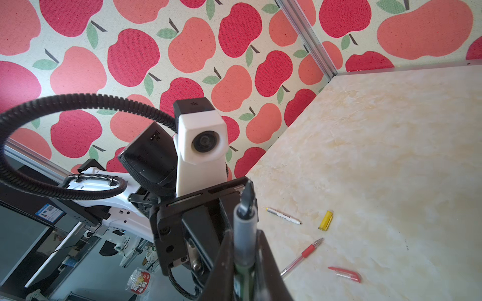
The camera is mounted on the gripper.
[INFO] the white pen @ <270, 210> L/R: Right.
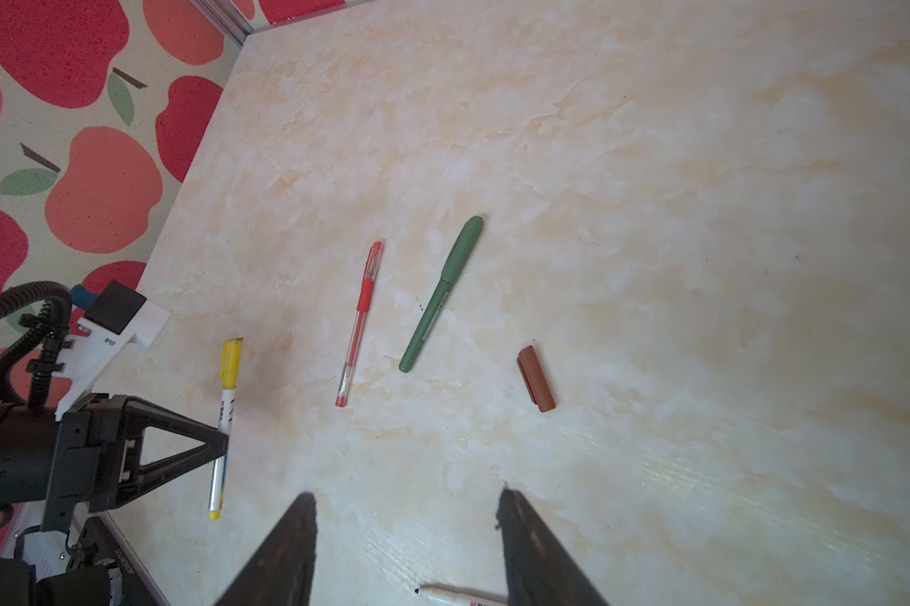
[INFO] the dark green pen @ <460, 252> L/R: Right.
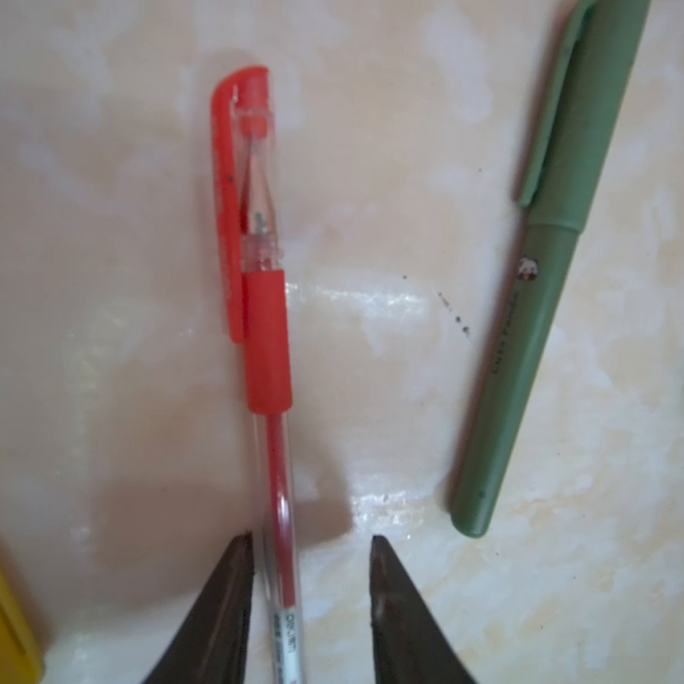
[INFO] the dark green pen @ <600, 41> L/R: Right.
